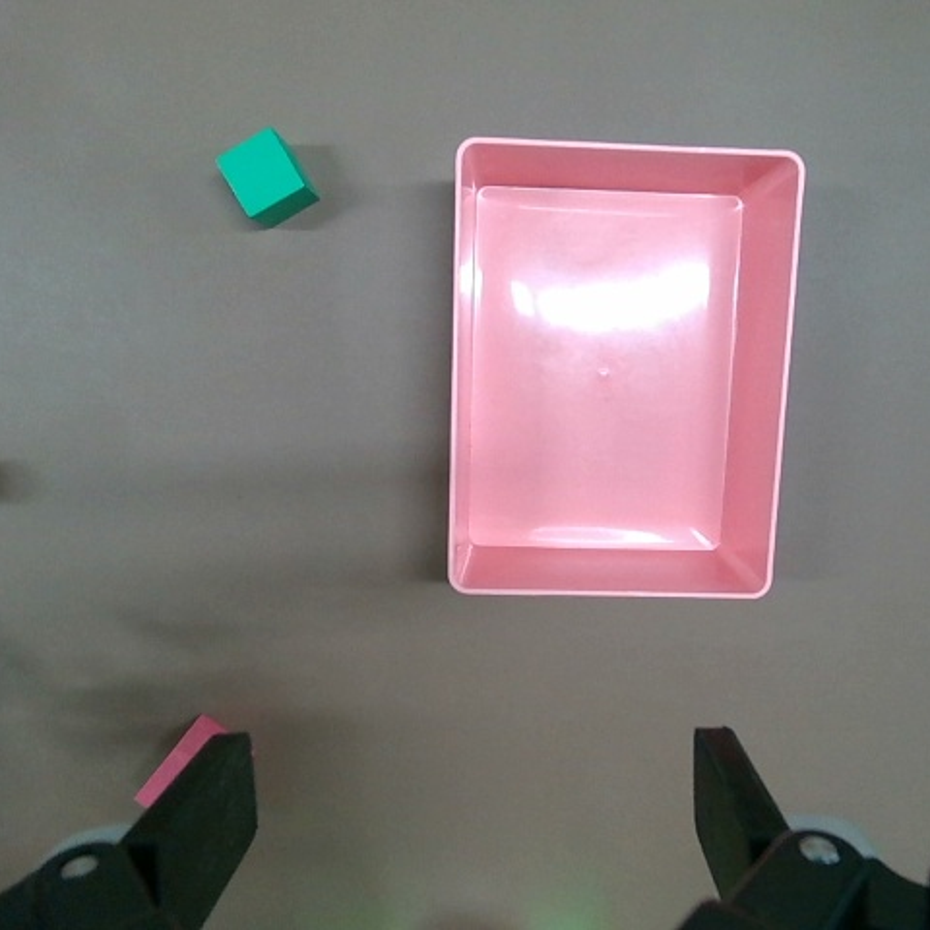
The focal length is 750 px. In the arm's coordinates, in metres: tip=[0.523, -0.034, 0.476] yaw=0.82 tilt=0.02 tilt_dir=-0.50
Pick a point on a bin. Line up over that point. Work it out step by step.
Bin: at (462, 369)
Spot straight below the gripper: (502, 459)
Error right in the image ≈ -0.029 m
Error up in the image ≈ 0.078 m
Image right, in the arm's axes = (cos(yaw), sin(yaw)) = (cos(0.82), sin(0.82)) = (0.682, 0.731)
Image up, in the arm's axes = (-sin(yaw), cos(yaw)) = (-0.731, 0.682)
Move = error right × image right + error up × image up = -0.029 × (0.682, 0.731) + 0.078 × (-0.731, 0.682) = (-0.077, 0.032) m
Target = tip + move = (0.523, -0.034) + (-0.077, 0.032) = (0.446, -0.002) m
Distance to move = √((-0.077)² + 0.032²) = 0.083 m
Lined up before moving (within 0.02 m)? 0.083 ≥ 0.02, so no
